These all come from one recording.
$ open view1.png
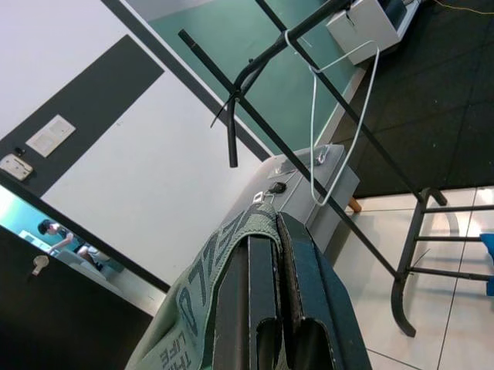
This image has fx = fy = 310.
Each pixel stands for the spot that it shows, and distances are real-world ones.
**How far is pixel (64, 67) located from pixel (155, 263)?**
82cm

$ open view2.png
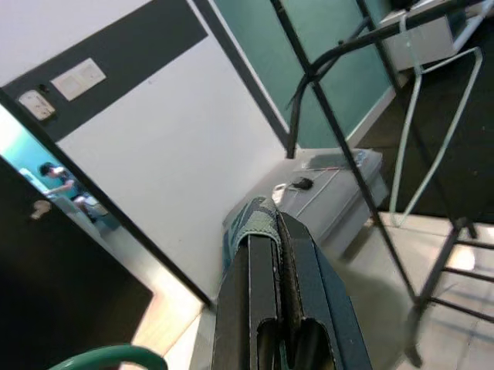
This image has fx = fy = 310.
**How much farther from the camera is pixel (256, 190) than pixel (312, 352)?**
127cm

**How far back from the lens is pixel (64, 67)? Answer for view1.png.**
115cm

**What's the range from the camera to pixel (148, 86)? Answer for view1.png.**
131cm

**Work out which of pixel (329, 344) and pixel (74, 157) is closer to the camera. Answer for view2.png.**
Pixel (329, 344)

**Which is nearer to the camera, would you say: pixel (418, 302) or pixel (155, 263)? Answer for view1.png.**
Pixel (418, 302)

